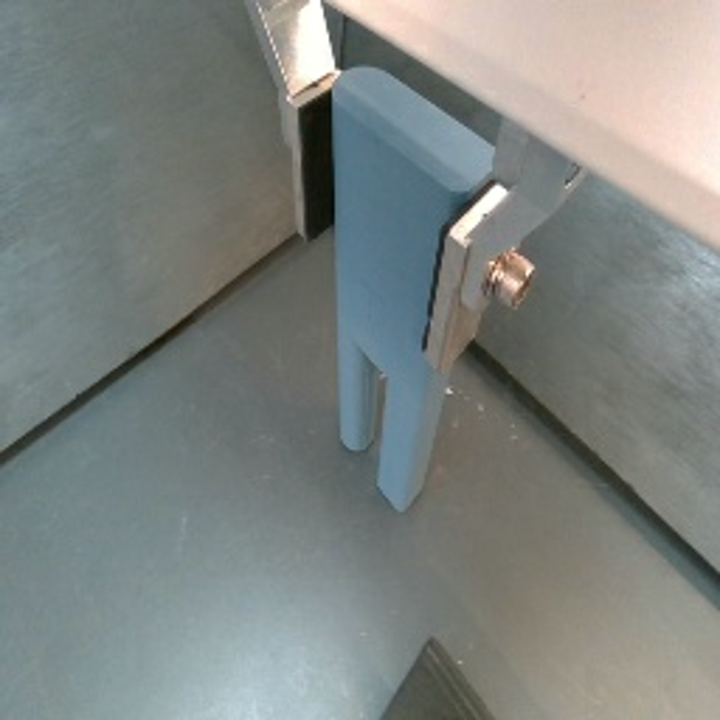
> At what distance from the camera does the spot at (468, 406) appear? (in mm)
About 257 mm
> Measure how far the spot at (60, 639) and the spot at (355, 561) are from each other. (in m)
About 0.140 m
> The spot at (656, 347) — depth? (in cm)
About 21.5 cm
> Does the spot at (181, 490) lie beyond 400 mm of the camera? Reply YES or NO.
NO
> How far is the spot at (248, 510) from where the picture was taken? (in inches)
About 9.1 in
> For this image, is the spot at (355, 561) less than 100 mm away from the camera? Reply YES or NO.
NO
